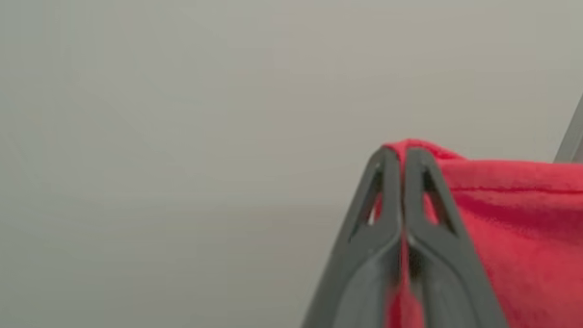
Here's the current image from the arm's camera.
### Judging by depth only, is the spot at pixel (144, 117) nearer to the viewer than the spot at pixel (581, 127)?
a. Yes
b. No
a

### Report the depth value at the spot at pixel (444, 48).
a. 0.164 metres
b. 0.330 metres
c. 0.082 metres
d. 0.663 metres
b

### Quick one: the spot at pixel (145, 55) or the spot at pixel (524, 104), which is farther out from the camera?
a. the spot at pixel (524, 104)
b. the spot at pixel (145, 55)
a

